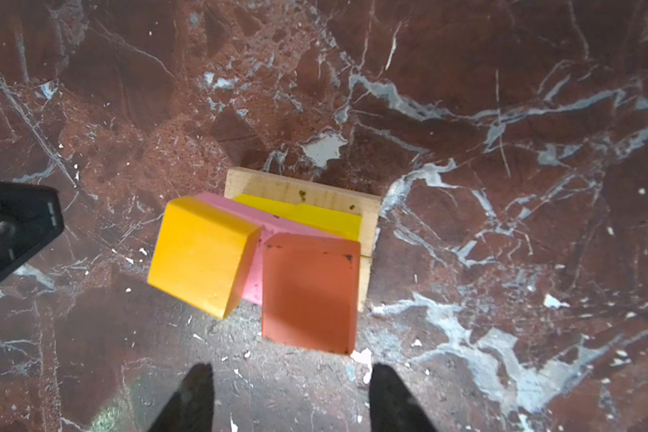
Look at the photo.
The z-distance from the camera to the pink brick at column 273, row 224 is 131 millimetres.
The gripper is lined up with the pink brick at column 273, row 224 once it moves 3 millimetres left and 13 millimetres up.
